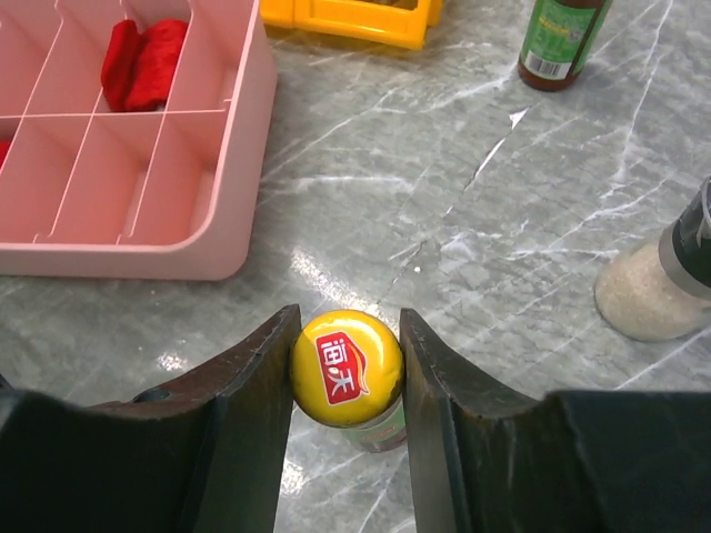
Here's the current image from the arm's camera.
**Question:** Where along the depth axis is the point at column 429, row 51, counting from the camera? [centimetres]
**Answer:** The point at column 429, row 51 sits about 40.3 centimetres away.

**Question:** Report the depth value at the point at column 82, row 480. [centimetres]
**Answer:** I'd say 4.1 centimetres.

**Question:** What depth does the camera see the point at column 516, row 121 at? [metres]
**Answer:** 0.366 metres from the camera.

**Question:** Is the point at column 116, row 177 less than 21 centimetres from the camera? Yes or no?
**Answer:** no

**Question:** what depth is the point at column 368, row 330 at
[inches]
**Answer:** I'd estimate 4.9 inches.

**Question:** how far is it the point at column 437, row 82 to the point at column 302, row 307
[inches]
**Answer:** The distance is about 9.1 inches.

